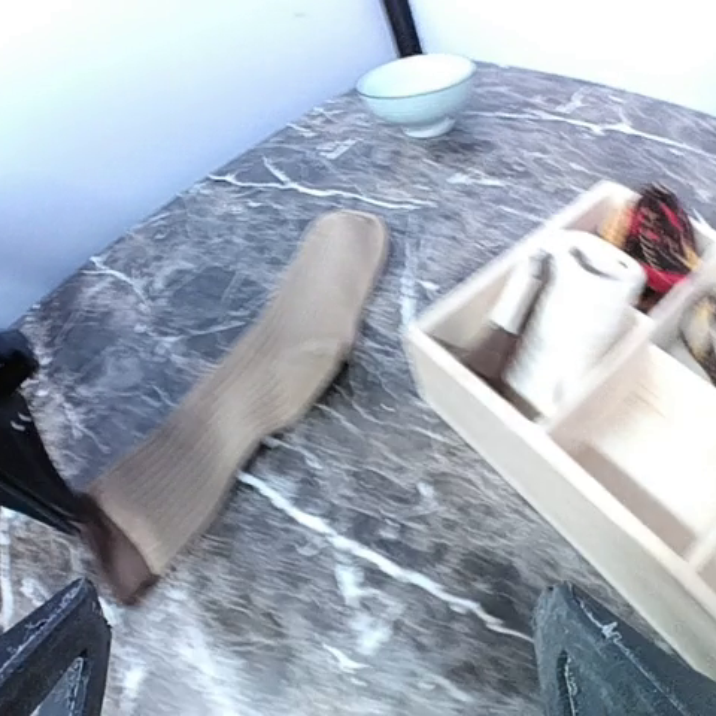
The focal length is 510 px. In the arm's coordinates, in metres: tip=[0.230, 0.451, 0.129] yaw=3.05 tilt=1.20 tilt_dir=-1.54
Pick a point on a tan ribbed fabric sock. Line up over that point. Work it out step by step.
Tan ribbed fabric sock: pixel (166, 491)
Where the gripper would land: (419, 676)
Offset right in the picture ≈ -0.138 m
Offset up in the picture ≈ 0.109 m
Picture right, in the arm's axes = (cos(yaw), sin(yaw)) = (cos(3.05), sin(3.05)) = (-0.996, 0.091)
Picture up, in the arm's axes = (-sin(yaw), cos(yaw)) = (-0.091, -0.996)
Move = offset right * picture right + offset up * picture up = -0.138 * (-0.996, 0.091) + 0.109 * (-0.091, -0.996) = (0.128, -0.121) m
Target = tip + move = (0.230, 0.451) + (0.128, -0.121) = (0.358, 0.330) m
Distance to move = sqrt(0.128^2 + (-0.121)^2) = 0.176 m
Lined up before moving (within 0.02 m)? 0.176 >= 0.02, so no
